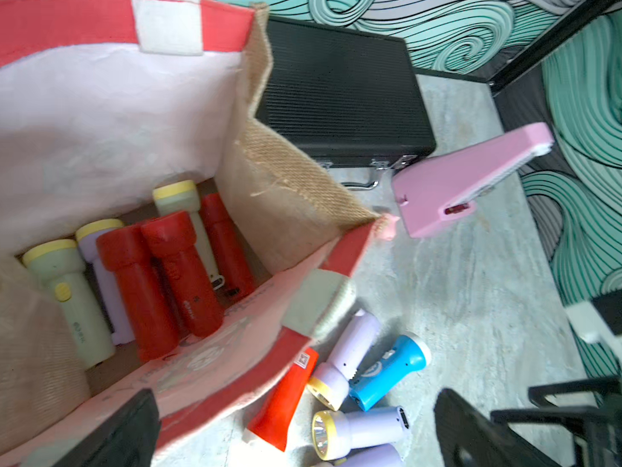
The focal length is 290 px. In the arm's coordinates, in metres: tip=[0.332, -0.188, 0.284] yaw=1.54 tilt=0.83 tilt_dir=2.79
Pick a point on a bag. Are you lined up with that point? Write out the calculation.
Bag: at (68, 98)
Where the gripper would land if it went straight down: (264, 379)
Gap right in the image ≈ -0.127 m
Gap up in the image ≈ 0.161 m
Image right, in the arm's axes = (cos(yaw), sin(yaw)) = (cos(1.54), sin(1.54)) = (0.031, 1.000)
Image up, in the arm's axes = (-sin(yaw), cos(yaw)) = (-1.000, 0.031)
Move = gap right × image right + gap up × image up = -0.127 × (0.031, 1.000) + 0.161 × (-1.000, 0.031) = (-0.165, -0.122) m
Goal = tip + move = (0.332, -0.188) + (-0.165, -0.122) = (0.167, -0.310) m
Length of the move = √((-0.165)² + (-0.122)²) = 0.205 m
Lined up (within 0.02 m)? 0.205 ≥ 0.02, so no
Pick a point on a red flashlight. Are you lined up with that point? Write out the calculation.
Red flashlight: at (122, 246)
Where the gripper would land if it went straight down: (264, 379)
Gap right in the image ≈ -0.103 m
Gap up in the image ≈ 0.093 m
Image right, in the arm's axes = (cos(yaw), sin(yaw)) = (cos(1.54), sin(1.54)) = (0.031, 1.000)
Image up, in the arm's axes = (-sin(yaw), cos(yaw)) = (-1.000, 0.031)
Move = gap right × image right + gap up × image up = -0.103 × (0.031, 1.000) + 0.093 × (-1.000, 0.031) = (-0.096, -0.100) m
Goal = tip + move = (0.332, -0.188) + (-0.096, -0.100) = (0.236, -0.288) m
Length of the move = √((-0.096)² + (-0.100)²) = 0.139 m
Lined up (within 0.02 m)? 0.139 ≥ 0.02, so no
